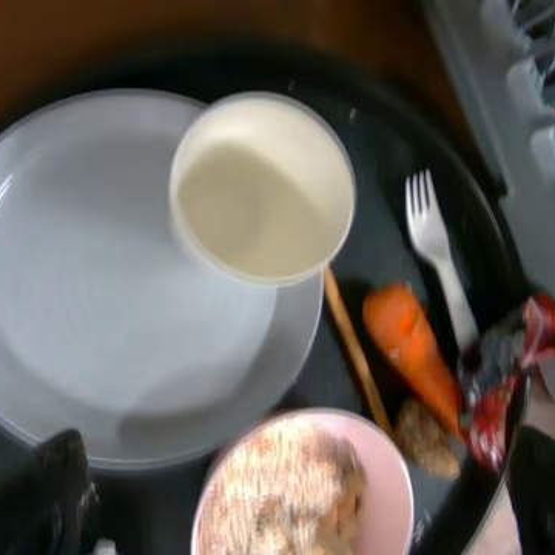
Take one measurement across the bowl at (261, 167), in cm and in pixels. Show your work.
True span ≈ 7.7 cm
Opposite edges: (262, 93), (262, 284)
Apparent span = 284 - 93 = 191 px
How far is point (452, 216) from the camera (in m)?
0.331
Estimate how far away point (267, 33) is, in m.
0.297
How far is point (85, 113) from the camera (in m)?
0.244
